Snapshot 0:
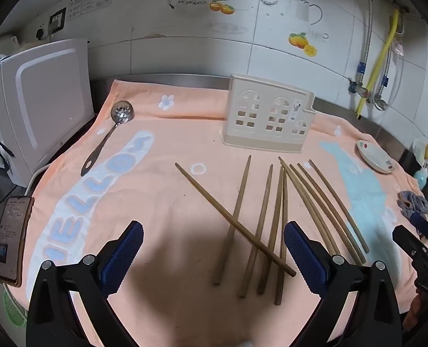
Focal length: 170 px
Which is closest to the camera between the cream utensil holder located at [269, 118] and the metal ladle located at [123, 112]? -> cream utensil holder
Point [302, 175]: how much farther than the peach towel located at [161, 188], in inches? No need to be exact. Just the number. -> 3
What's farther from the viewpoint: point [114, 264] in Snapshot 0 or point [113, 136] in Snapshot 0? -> point [113, 136] in Snapshot 0
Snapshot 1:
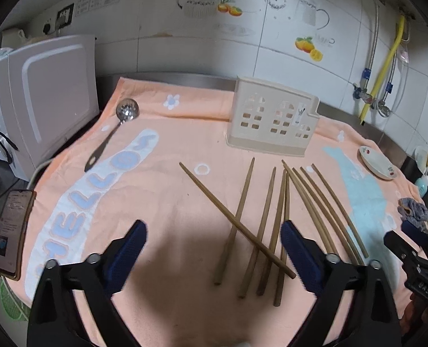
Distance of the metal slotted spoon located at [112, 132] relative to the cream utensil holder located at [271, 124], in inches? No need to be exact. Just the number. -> 14
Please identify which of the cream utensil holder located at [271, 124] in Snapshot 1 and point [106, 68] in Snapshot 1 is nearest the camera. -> cream utensil holder located at [271, 124] in Snapshot 1
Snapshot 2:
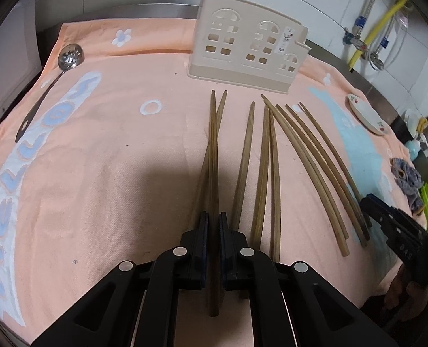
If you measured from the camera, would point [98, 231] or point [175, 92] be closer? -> point [98, 231]
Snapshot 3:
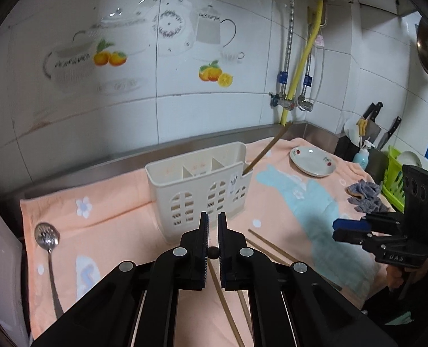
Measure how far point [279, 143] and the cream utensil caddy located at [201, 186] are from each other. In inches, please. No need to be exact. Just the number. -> 17
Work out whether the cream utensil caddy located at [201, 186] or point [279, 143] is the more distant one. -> point [279, 143]
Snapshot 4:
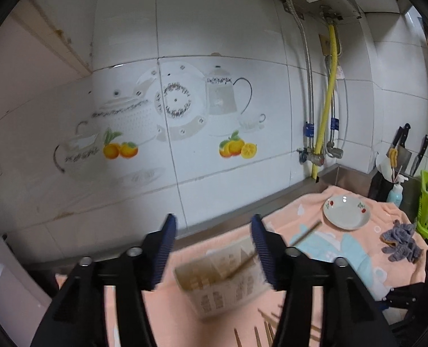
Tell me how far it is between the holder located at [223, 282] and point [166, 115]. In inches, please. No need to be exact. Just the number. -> 12
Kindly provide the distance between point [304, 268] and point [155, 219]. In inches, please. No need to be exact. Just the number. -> 13
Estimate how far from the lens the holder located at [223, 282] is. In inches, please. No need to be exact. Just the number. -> 8
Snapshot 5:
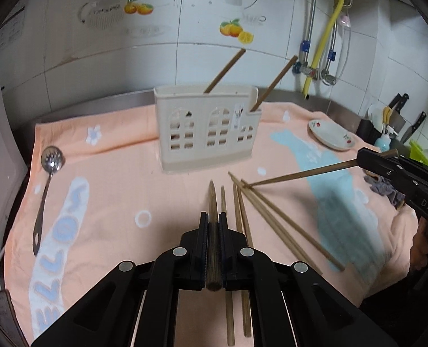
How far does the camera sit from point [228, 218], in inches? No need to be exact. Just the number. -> 10
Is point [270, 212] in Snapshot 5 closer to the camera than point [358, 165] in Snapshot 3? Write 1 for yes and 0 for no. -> 1
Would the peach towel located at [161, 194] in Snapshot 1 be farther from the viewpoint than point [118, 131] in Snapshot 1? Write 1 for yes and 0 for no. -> 0
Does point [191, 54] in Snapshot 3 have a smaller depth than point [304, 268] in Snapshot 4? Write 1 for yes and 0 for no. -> 0
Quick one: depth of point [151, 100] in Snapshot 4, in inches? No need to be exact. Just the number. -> 11
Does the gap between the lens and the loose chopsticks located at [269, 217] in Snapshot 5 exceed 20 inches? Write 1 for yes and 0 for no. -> 0
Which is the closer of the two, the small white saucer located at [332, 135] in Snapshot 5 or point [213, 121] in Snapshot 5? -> point [213, 121] in Snapshot 5
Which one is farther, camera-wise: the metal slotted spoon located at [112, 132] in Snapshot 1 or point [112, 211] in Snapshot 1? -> metal slotted spoon located at [112, 132] in Snapshot 1
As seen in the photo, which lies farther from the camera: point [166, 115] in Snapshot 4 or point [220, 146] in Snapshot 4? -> point [220, 146] in Snapshot 4
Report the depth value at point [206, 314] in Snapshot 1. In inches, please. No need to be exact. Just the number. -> 5
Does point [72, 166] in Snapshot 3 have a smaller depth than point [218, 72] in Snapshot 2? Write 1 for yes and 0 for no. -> 0
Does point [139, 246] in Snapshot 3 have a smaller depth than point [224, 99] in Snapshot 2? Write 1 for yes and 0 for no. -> 0
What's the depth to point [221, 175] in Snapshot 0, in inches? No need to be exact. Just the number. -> 11
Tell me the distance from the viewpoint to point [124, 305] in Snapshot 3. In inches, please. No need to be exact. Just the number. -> 2
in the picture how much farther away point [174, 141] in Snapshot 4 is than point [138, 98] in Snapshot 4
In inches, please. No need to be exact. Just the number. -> 2
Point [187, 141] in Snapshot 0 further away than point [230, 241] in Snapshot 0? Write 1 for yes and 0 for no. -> 1
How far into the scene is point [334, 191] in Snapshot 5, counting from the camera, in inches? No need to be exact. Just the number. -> 12
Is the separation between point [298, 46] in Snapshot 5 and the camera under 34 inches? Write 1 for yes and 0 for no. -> 1
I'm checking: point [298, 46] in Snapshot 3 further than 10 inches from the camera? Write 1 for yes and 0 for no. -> 1
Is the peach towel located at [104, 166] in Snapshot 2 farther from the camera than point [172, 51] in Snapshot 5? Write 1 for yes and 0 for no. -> 0
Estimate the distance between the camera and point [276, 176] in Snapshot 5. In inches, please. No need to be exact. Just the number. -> 13
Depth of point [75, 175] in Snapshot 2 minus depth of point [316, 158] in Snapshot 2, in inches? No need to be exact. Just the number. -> -3
